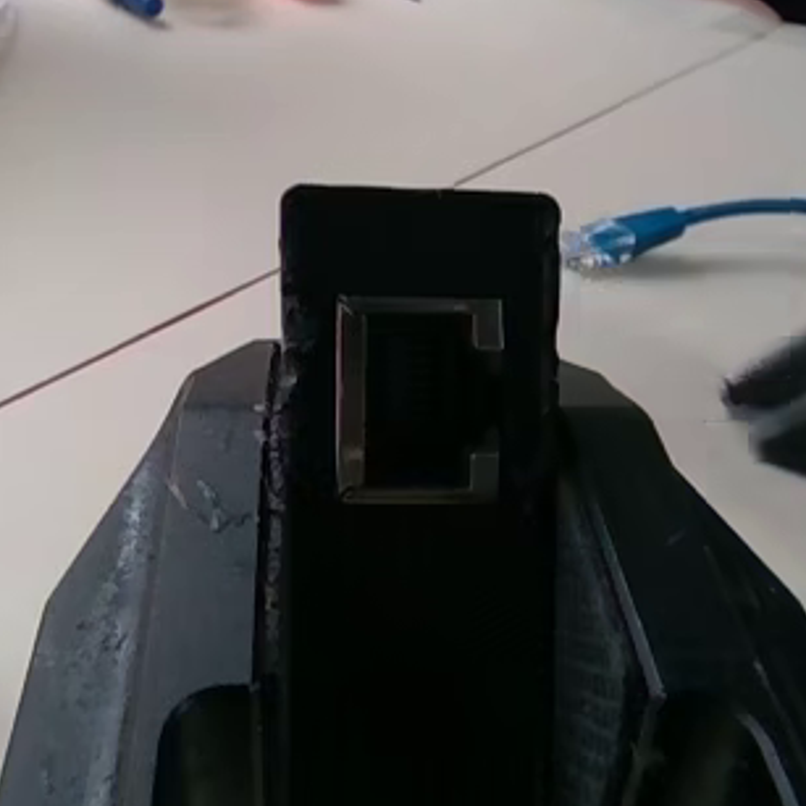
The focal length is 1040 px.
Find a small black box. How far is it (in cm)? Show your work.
Location: (416, 452)
Endpoints: (281, 555), (552, 560)
Span in pixels = sqrt((552 - 281)**2 + (560 - 555)**2) = 271 px
Actual span ~ 1.9 cm
Distance = focal length * actual span / span in pixels = 1040 * 1.9 / 271 = 7.3 cm
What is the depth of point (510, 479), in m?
0.073
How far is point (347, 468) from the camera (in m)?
0.073
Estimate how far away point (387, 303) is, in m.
0.076
